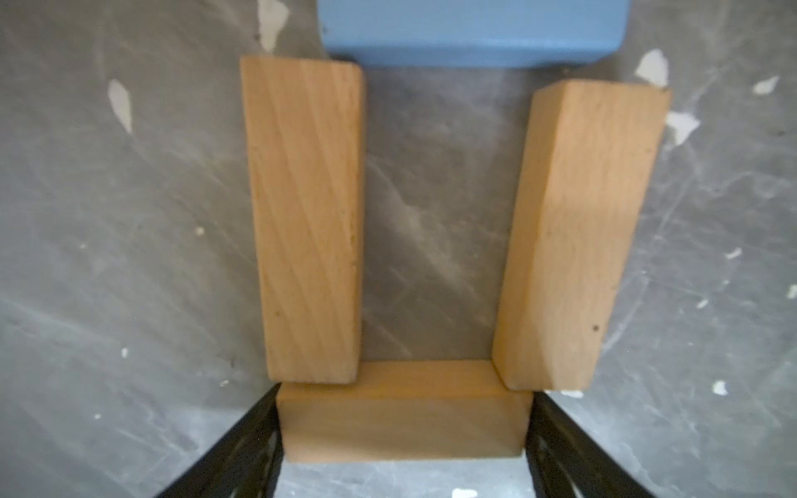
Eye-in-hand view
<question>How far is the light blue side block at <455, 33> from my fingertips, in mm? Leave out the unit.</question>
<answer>99</answer>
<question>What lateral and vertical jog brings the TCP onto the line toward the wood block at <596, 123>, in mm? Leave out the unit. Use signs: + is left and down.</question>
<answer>-44, -82</answer>
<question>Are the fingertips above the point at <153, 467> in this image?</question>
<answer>yes</answer>
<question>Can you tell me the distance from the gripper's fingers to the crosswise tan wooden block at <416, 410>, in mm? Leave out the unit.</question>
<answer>17</answer>
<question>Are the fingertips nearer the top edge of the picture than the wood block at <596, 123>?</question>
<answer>no</answer>
